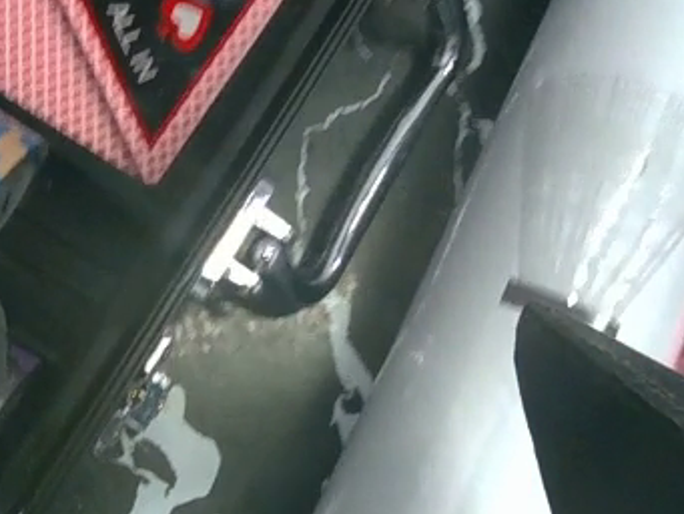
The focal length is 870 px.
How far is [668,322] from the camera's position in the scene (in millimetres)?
206

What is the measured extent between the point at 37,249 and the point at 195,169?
0.043m

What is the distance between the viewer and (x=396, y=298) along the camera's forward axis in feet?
0.833

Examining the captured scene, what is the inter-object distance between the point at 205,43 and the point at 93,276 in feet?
0.232

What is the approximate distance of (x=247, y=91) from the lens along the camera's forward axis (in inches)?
8.39

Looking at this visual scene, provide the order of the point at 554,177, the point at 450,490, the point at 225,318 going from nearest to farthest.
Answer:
the point at 450,490
the point at 554,177
the point at 225,318

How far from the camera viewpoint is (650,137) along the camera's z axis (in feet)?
0.696

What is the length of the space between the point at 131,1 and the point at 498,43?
0.389ft

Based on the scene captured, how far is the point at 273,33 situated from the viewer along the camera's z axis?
0.725 ft

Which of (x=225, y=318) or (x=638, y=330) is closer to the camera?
(x=638, y=330)

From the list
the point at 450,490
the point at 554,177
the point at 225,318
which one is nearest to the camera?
the point at 450,490

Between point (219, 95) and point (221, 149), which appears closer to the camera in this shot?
point (221, 149)

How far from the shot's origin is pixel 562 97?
0.221m

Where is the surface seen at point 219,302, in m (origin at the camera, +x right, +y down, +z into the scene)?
(-0.034, 0.012, 0.239)

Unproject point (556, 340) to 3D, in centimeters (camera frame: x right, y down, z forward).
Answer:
(3.2, 1.2, 13.5)

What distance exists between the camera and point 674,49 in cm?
21.9

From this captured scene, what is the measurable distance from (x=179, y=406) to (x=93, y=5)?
0.107 m

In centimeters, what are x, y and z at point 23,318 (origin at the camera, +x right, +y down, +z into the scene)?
(-7.3, 1.4, 19.4)

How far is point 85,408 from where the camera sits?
189 millimetres

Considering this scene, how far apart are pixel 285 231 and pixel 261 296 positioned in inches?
1.13

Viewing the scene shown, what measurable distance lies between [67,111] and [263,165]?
5.5cm

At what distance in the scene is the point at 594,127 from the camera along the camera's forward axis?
21.5 cm

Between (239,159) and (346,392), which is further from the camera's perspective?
(346,392)
